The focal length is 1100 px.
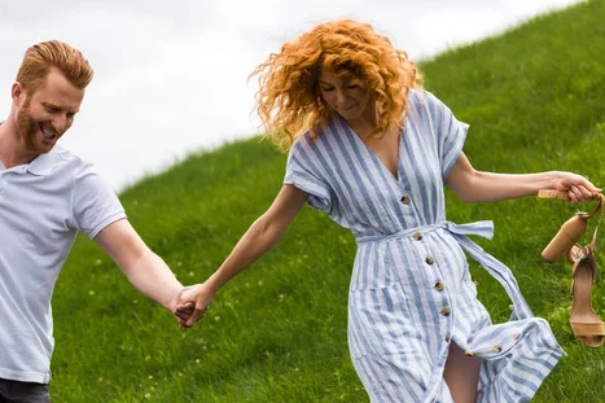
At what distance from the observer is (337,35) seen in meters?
5.14

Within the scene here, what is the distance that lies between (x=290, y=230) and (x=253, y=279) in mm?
1054

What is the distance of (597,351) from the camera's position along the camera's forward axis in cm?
717

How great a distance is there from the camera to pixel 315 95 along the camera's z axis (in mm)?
5338

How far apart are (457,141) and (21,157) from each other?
221 centimetres

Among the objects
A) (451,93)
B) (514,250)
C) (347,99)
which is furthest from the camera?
(451,93)

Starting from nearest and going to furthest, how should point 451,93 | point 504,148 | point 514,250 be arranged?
point 514,250, point 504,148, point 451,93

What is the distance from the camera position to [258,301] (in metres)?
10.5

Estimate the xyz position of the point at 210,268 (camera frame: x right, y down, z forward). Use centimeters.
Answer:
(-102, 75, 1221)

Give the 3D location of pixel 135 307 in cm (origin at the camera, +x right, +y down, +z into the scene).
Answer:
(-180, 115, 1189)

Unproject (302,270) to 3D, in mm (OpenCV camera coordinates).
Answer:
(0, 656, 10532)

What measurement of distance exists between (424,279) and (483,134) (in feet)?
25.4

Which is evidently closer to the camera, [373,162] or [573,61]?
[373,162]

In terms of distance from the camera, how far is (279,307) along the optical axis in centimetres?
997

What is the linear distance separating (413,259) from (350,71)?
0.93 meters

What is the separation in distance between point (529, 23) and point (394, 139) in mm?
12784

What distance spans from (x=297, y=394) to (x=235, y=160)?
9318 mm

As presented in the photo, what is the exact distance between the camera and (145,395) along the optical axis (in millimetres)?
9362

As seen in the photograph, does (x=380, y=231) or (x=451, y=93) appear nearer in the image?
(x=380, y=231)

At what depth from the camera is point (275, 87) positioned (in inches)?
211

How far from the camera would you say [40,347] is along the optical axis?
550cm

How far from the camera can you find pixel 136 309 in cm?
1184

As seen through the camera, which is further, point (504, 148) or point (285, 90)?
point (504, 148)
